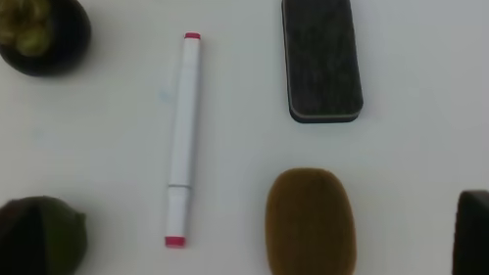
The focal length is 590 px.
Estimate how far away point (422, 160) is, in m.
0.405
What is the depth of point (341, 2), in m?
0.440
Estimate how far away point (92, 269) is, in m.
0.371
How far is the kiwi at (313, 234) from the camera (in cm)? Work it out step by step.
Actual size: about 5.3 cm
Edge pixels: (265, 237), (355, 232)
Apparent size = sqrt((355 - 265)^2 + (237 - 232)^2) = 90 px
Distance = focal length * actual size / apparent size = 590 * 5.3 / 90 = 34.7 cm
